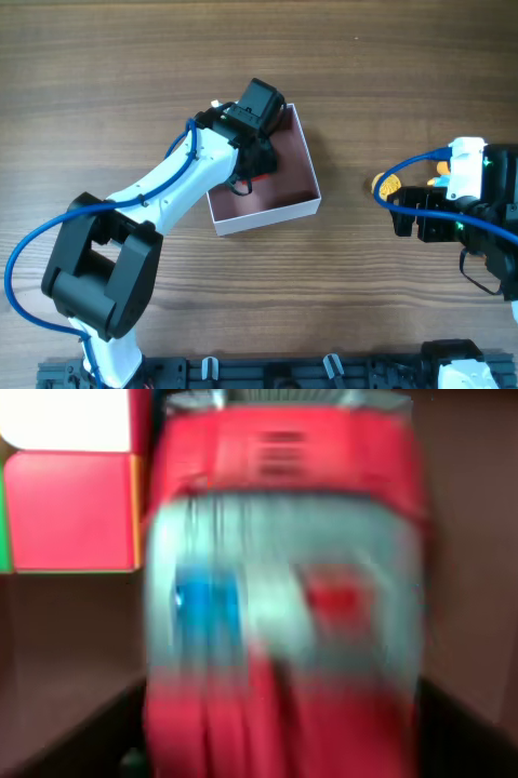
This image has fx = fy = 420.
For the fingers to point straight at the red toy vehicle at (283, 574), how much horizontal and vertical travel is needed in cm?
left by 0.0 centimeters, up by 3.8 centimeters
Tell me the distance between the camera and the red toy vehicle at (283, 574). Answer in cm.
approx. 6.8 centimeters
